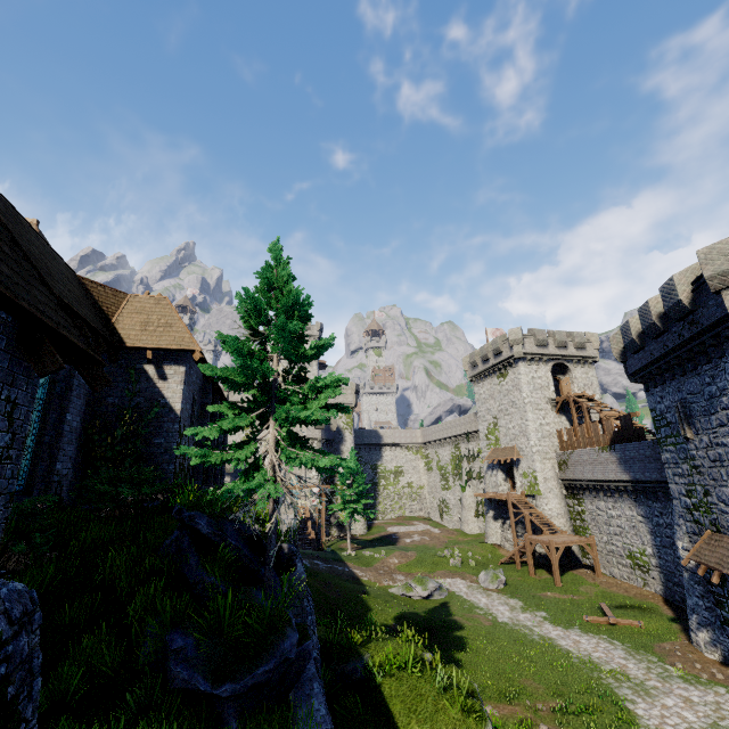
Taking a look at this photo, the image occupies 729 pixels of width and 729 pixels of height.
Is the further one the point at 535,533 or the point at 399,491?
the point at 399,491

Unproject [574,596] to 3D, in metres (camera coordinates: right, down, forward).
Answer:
(15.07, 16.62, 26.14)

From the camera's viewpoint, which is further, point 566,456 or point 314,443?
point 314,443

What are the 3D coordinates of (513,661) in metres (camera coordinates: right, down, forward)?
(7.23, 14.44, 17.73)

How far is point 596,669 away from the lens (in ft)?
55.1

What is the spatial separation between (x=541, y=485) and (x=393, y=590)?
57.4 ft

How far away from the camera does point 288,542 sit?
34.5ft

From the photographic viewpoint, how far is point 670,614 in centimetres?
2195

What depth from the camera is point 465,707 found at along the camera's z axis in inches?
336

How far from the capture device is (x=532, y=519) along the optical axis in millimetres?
33500

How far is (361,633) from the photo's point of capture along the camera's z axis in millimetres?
12703

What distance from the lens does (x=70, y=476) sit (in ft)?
38.6

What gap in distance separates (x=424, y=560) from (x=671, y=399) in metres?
26.7

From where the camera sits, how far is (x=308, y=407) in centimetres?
1029

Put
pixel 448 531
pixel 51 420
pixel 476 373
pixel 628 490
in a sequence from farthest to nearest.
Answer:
pixel 448 531 → pixel 476 373 → pixel 628 490 → pixel 51 420

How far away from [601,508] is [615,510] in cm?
177

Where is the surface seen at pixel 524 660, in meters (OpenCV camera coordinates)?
(7.81, 14.43, 17.80)

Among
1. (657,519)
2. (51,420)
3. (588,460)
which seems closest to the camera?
(51,420)

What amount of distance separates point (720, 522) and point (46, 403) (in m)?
26.9

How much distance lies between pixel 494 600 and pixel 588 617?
5.98m

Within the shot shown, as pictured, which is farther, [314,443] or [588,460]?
[314,443]

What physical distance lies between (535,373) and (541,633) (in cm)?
2485

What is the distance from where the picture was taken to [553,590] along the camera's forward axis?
2720 centimetres
